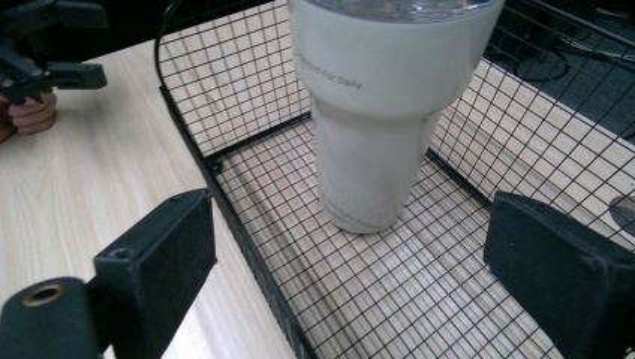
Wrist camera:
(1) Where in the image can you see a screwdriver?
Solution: No screwdriver in this image
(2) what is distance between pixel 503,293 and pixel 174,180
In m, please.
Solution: 0.308 m
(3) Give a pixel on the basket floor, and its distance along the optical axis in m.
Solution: 420,298, 0.248 m
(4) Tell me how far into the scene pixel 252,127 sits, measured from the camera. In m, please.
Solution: 0.370 m
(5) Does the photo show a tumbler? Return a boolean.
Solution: True
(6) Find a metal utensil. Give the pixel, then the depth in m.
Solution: Metal utensil not visible
